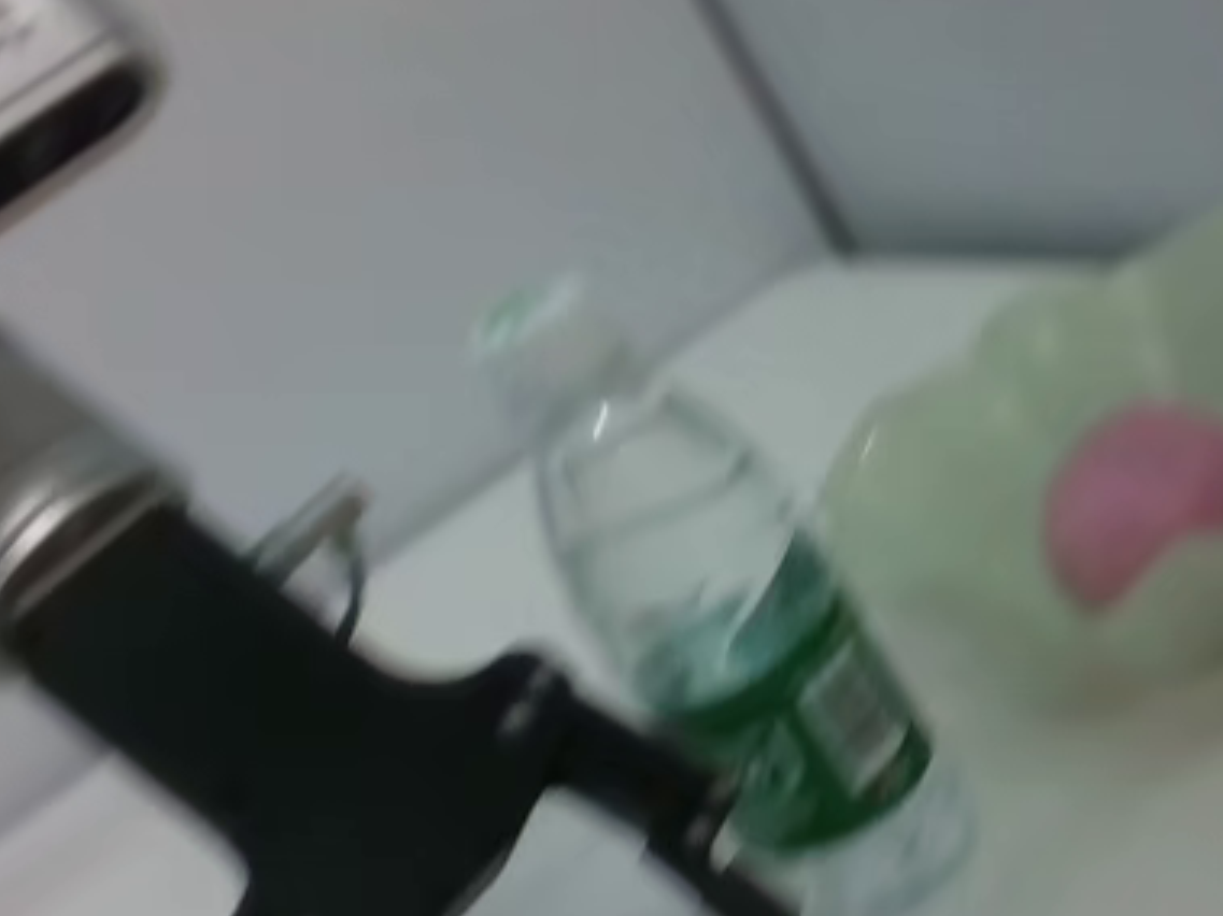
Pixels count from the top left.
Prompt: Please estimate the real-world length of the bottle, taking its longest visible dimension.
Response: Approx. 179 millimetres

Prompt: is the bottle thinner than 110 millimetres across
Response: Yes

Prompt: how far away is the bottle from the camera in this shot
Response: Approx. 442 millimetres

